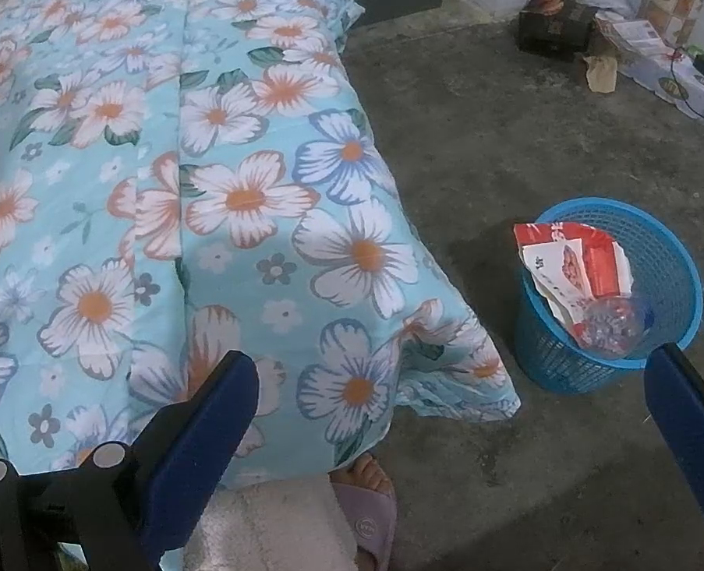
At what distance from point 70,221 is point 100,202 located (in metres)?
0.022

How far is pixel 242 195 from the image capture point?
252 mm

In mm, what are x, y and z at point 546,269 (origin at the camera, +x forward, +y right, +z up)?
(527, 226, 15)

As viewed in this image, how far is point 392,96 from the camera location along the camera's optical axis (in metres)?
1.017

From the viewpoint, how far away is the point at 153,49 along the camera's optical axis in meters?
0.324

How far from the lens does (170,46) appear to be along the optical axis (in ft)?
1.079

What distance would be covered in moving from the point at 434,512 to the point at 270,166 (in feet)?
1.725

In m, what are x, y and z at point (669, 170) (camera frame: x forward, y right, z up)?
(0.874, 0.698, 0.245)

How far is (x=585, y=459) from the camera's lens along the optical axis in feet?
2.001

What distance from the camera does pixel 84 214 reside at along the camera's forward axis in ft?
0.787

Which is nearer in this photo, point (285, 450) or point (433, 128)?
point (285, 450)

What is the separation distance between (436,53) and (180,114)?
1.005m

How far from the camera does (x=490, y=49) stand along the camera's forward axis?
1115 mm

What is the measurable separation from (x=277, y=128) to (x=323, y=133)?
2.9 cm

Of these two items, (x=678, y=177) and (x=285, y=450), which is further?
(x=678, y=177)

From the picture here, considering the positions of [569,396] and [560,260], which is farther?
[569,396]

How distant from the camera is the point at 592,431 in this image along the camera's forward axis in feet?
2.067
